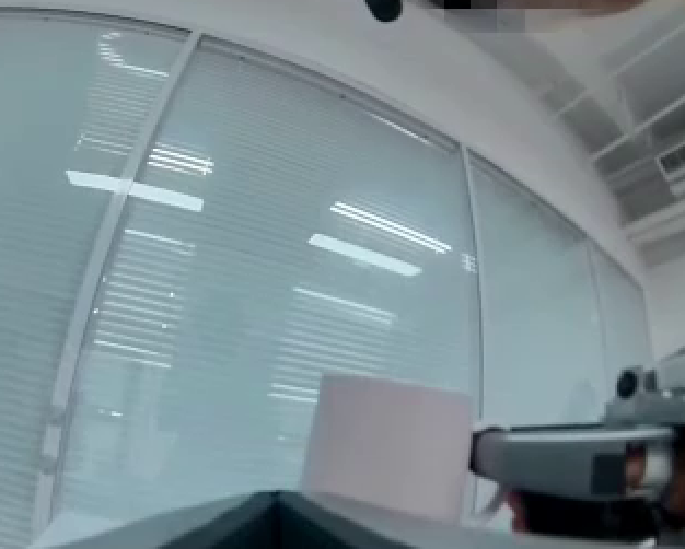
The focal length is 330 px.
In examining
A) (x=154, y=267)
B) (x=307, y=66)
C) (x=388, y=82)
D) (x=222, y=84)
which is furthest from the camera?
(x=388, y=82)

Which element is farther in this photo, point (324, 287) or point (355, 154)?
point (355, 154)

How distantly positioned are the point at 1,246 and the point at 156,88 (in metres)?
0.607

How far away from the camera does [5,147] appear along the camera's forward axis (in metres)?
0.537

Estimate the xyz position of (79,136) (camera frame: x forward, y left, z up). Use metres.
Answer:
(0.646, 0.623, 0.379)

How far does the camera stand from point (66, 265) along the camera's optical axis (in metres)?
0.534

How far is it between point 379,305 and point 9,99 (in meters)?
1.173

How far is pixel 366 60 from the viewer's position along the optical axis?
1.346 m

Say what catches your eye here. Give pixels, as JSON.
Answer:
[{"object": "cup", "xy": [386, 445]}]

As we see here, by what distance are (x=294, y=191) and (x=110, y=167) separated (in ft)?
1.567

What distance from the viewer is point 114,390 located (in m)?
0.512

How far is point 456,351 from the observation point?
99.8 cm

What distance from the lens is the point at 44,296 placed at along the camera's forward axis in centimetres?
49.1

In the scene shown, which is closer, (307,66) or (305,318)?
(305,318)

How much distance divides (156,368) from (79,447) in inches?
8.80

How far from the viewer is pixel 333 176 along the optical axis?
3.277 ft

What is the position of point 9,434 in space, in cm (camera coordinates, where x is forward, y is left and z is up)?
(36.3, 60.4, -28.0)

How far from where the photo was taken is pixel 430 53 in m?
1.690
